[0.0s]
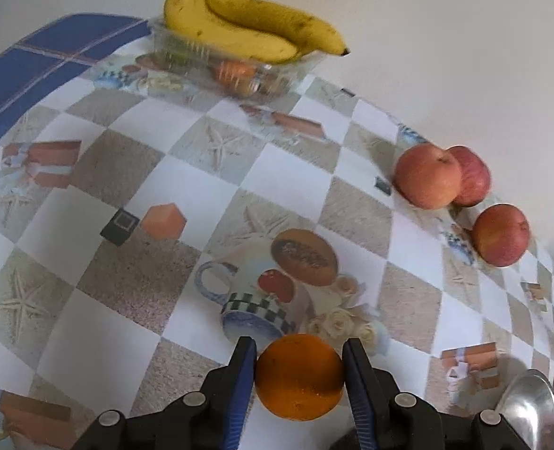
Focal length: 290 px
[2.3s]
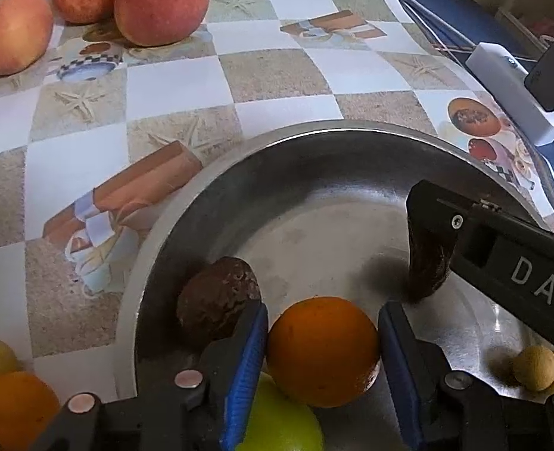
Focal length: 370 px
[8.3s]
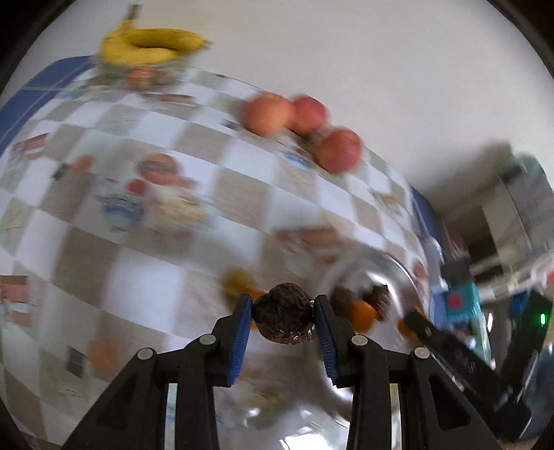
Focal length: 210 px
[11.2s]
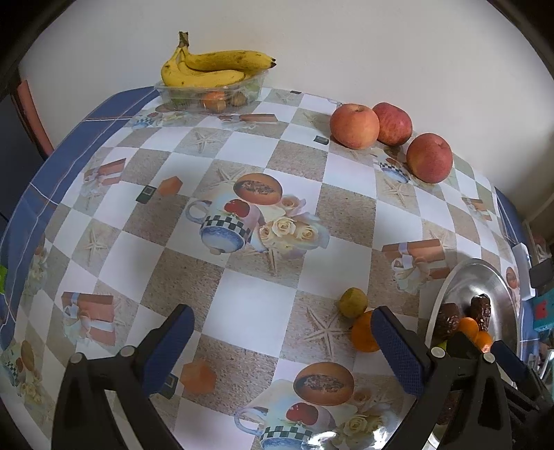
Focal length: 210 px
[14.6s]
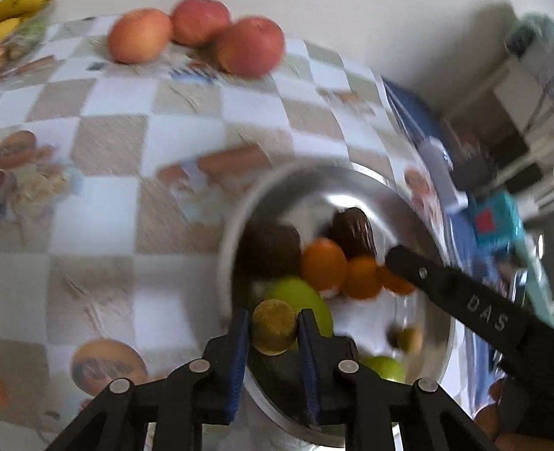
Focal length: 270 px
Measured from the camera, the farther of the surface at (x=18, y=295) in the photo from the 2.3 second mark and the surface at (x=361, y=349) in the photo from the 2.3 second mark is the surface at (x=18, y=295) in the photo from the 2.3 second mark.
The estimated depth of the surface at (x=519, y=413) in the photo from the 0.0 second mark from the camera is 19.1cm.
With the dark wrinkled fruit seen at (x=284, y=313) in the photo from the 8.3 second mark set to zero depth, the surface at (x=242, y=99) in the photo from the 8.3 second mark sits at 20.3cm.
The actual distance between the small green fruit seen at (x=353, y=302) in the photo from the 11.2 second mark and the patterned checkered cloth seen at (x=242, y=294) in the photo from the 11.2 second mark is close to 9.3cm.
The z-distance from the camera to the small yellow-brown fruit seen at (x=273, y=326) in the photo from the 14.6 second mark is 10.9cm.
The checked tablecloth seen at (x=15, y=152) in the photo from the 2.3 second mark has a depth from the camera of 18.0cm.
